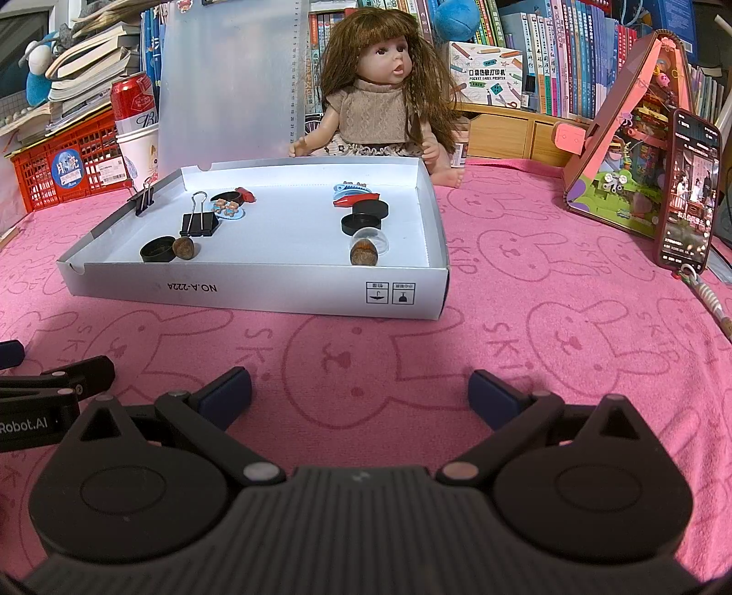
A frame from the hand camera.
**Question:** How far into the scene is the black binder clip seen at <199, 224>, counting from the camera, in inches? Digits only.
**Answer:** 10.9

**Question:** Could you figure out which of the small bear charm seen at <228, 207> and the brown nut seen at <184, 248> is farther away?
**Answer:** small bear charm

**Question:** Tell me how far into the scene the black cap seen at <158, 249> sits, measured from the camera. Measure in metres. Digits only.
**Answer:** 0.247

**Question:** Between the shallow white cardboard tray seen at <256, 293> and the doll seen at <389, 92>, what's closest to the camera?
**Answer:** shallow white cardboard tray

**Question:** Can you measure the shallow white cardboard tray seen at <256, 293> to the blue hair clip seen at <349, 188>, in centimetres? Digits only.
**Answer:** 18.1

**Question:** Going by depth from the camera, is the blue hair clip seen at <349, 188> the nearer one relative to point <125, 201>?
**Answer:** yes

